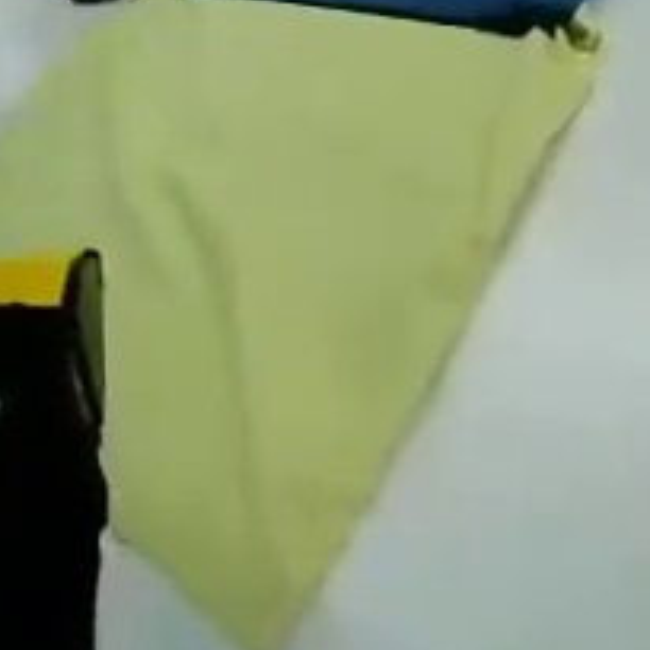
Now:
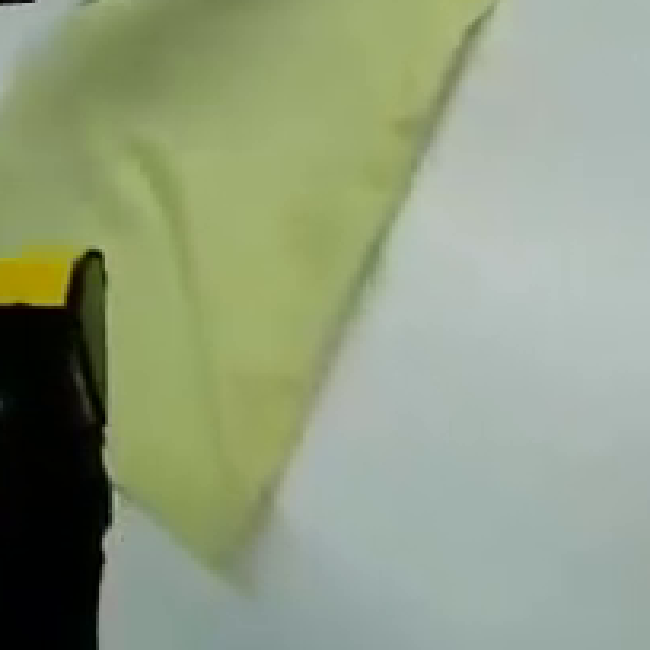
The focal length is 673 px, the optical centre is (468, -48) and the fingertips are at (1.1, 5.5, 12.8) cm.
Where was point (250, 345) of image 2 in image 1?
[302, 448]
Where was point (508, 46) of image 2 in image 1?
[589, 158]
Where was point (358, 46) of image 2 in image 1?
[427, 131]
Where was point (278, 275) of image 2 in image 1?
[333, 372]
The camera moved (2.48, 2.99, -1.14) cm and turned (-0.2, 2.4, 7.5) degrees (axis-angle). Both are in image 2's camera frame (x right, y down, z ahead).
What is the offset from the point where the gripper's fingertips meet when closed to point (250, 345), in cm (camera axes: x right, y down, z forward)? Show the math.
In image 1: (302, 448)
Lens distortion: too large to triangulate
Depth by eye ≈ 15.2 cm
Right of the camera ≈ -5.9 cm
Down from the camera ≈ 10.6 cm
From the fingertips = (right, down, depth) - fingertips = (-5.9, 10.6, 15.2) - (1.1, 5.5, 12.8) = (-7.0, 5.1, 2.4) cm
Between the fingers? no
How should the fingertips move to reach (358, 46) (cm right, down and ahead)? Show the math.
In image 1: (427, 131)
Lens distortion: small
Corrected for the turn = (427, 131) rotated by (0.2, -2.4, -7.5) degrees = (422, 135)
Shift in y = 135 - 46 = 89 px
Pixels from centre = 135 - (-48) = 183 px
Depth = (focal length · move down - pixels from centre · move ahead) / shift = (673 · 2.99 - 183 · (-1.14)) / 89 = (2012.27 - (-208.62)) / 89 = 2220.89 / 89 = 25.0 cm
Right of the camera = (x - centre x) · depth / focal length = (358 - 468) · 25.0 / 673 = -4.1 cm
Down from the camera = (y - centre y) · depth / focal length = (46 - (-48)) · 25.0 / 673 = 3.5 cm
From the fingertips = (right, down, depth) - fingertips = (-4.1, 3.5, 25.0) - (1.1, 5.5, 12.8) = (-5.2, -2.0, 12.2) cm
Between the fingers? no
